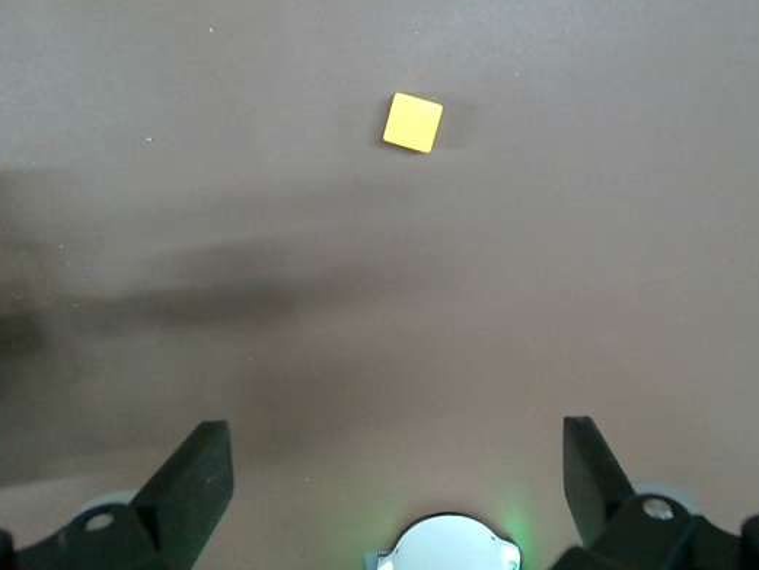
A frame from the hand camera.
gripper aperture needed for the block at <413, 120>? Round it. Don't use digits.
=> Five centimetres.
